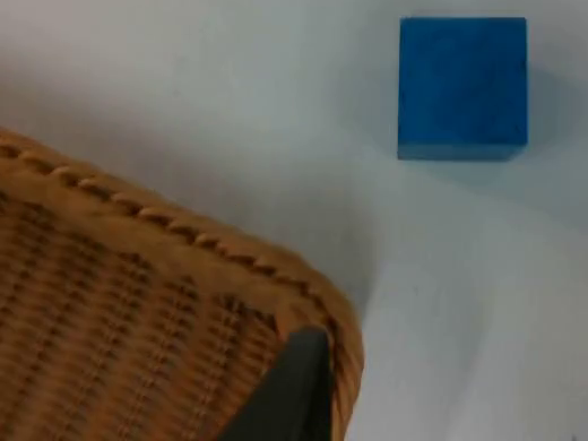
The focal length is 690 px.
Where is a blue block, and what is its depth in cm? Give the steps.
Location: (464, 67)
Edges: (399, 89), (527, 89)
Apparent size = 527 - 399 = 128 px
Real size: about 4.8 cm
Distance = focal length * real size / apparent size = 690 * 4.8 / 128 = 25.9 cm
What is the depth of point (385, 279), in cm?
30.0
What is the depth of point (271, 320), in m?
0.286
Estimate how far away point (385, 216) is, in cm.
30.3
